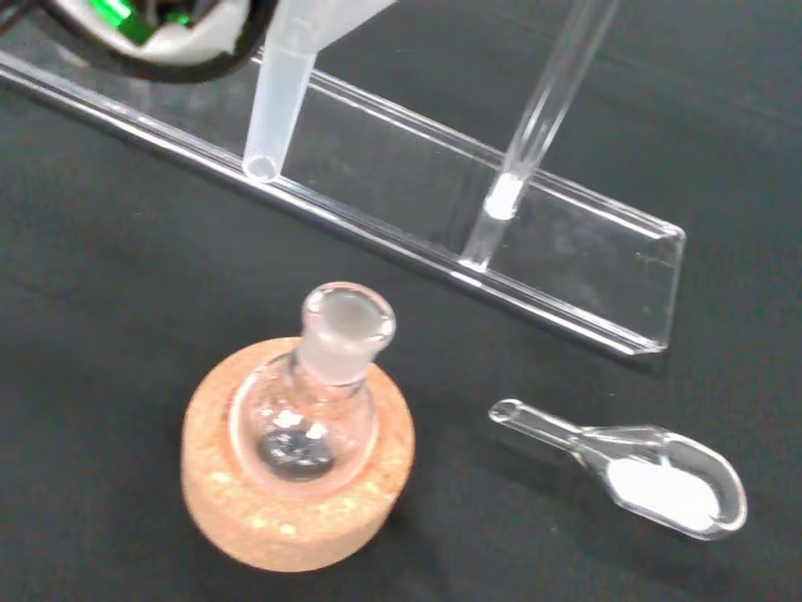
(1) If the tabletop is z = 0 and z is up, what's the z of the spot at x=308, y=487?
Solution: 2.9 centimetres
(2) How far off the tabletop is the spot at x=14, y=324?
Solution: 0.0 centimetres
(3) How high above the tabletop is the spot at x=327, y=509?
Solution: 2.9 centimetres
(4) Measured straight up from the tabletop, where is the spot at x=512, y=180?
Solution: 3.0 centimetres
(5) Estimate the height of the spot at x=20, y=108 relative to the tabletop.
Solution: 0.0 centimetres
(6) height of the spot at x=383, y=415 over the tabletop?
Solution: 3.1 centimetres
